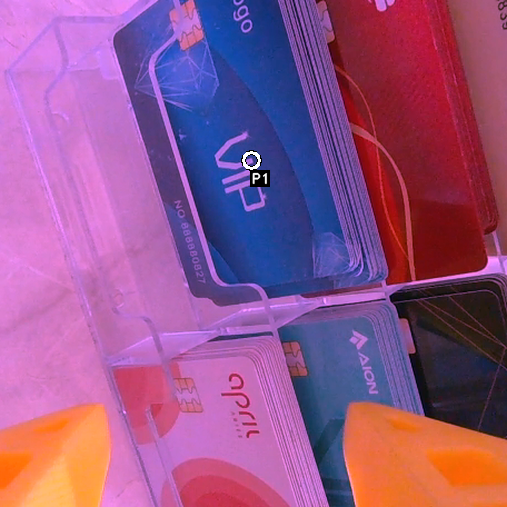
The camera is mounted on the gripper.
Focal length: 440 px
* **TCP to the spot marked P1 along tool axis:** 5.2 cm.
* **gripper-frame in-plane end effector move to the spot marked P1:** 0.7 cm to the right, then 4.5 cm up.
